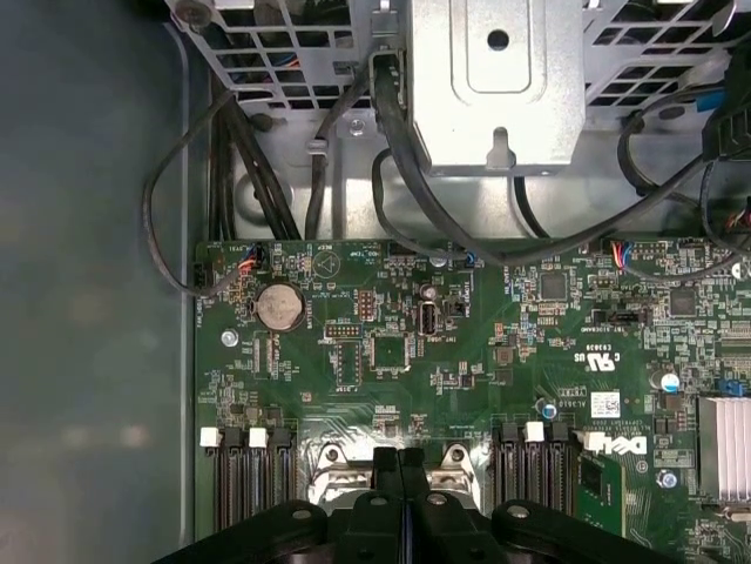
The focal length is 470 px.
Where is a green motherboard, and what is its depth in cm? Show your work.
Position in the image: (548, 382)
Edge pixels: (195, 394), (743, 403)
Apparent size = √((743 − 195)² + (403 − 394)²) = 548 px
Actual size ≈ 23.8 cm
Depth = focal length × actual size / apparent size = 470 × 23.8 / 548 = 20.4 cm
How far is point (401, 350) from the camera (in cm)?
20.9
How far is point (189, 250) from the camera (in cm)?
20.8
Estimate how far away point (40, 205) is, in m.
0.114
